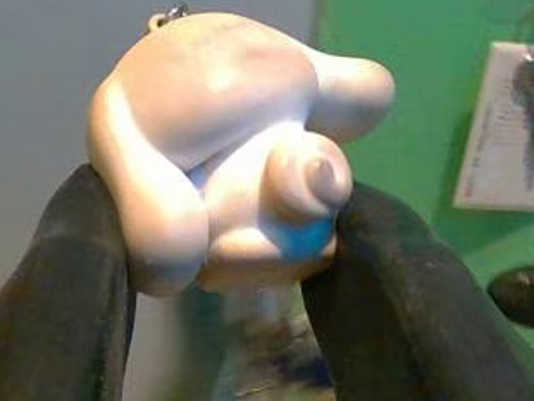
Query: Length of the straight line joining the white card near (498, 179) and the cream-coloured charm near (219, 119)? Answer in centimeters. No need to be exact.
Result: 31
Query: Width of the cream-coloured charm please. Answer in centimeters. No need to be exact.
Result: 3
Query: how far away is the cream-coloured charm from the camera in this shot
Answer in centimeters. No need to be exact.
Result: 9
